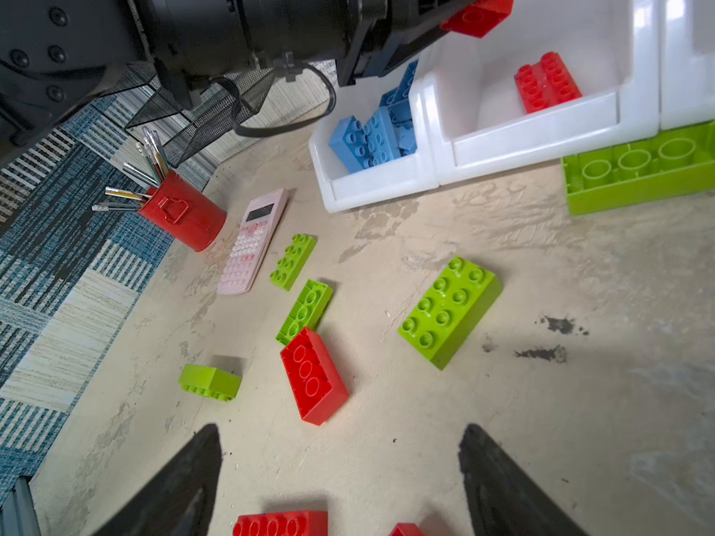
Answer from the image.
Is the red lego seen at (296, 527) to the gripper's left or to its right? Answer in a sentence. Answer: Relative to my fingers, the red lego seen at (296, 527) is on my left.
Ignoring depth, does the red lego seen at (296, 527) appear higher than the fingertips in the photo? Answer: No.
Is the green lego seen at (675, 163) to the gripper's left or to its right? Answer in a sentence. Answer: Relative to my fingers, the green lego seen at (675, 163) is on my right.
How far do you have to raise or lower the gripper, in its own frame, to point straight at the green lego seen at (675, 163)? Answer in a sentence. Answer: For the arm to point straight at the green lego seen at (675, 163), its up/down shift in the end effector's frame is 6.2 cm up.
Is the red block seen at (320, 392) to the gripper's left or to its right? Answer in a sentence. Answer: Relative to my fingers, the red block seen at (320, 392) is on my left.
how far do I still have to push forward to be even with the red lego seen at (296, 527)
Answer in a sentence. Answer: Projected onto the approach axis, the distance from the fingertips to the red lego seen at (296, 527) comes to 3.5 cm.
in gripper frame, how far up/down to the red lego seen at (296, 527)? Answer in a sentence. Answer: The up/down offset of the red lego seen at (296, 527) from the tool axis, in the gripper's own frame, is 11.9 cm down.
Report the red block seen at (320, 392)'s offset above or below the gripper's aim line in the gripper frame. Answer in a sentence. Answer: The up/down move of the end effector in its own frame that lines it up with the red block seen at (320, 392) is 8.4 cm down.
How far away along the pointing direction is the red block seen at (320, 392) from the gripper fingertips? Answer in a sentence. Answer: The gripper's remaining advance to be level with the red block seen at (320, 392) is 9.6 cm.
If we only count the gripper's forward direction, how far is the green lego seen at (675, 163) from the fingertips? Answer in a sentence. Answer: The forward offset of the green lego seen at (675, 163) from the gripper's fingertips along the gripper's pointing direction is 9.9 cm.
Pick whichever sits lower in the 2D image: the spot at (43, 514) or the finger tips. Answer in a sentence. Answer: In the 2D image, the spot at (43, 514) appears lower than the finger tips.
